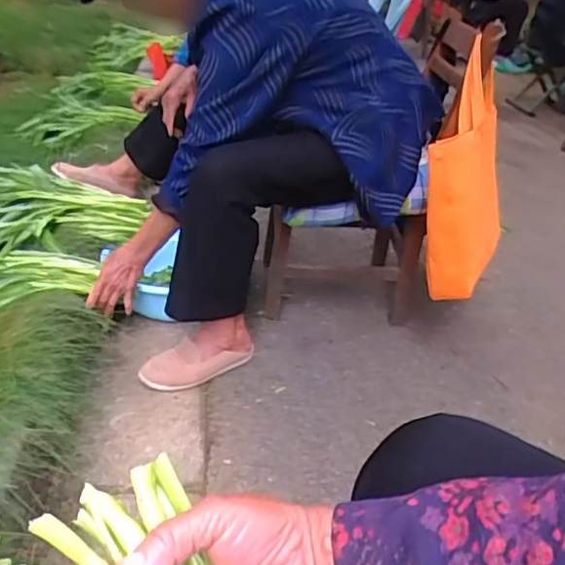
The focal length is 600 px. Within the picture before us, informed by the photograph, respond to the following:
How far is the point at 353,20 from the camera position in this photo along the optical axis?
1.017 meters

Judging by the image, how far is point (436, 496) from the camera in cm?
33.8

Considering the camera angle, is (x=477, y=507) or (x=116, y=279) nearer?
(x=477, y=507)

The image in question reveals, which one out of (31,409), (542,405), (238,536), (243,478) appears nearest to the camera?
(238,536)

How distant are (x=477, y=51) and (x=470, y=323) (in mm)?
622

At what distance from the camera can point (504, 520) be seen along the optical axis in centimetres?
30.6

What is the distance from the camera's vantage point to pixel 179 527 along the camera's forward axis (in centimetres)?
30.5

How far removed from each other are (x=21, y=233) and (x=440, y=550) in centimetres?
120.4

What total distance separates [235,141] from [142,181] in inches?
26.36

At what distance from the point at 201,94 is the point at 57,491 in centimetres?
68.1

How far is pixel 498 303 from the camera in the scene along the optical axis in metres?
1.473

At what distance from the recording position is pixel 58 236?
126.6 centimetres

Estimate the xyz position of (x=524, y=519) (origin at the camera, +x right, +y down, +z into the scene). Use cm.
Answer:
(12.0, 11.7, 30.2)

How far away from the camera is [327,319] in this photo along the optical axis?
1377mm

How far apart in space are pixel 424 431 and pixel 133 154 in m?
1.254

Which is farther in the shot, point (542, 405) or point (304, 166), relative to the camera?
point (542, 405)

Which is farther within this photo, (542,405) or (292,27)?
(542,405)

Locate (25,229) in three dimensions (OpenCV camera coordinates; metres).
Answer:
(-0.559, -0.115, 1.298)

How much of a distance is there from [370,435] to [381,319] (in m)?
0.383

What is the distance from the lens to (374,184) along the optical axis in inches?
41.20

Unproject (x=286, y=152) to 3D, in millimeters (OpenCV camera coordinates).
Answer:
(7, -222, 1024)

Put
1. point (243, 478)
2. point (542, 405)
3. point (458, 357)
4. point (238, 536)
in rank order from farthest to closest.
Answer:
point (458, 357)
point (542, 405)
point (243, 478)
point (238, 536)

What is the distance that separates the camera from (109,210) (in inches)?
54.13
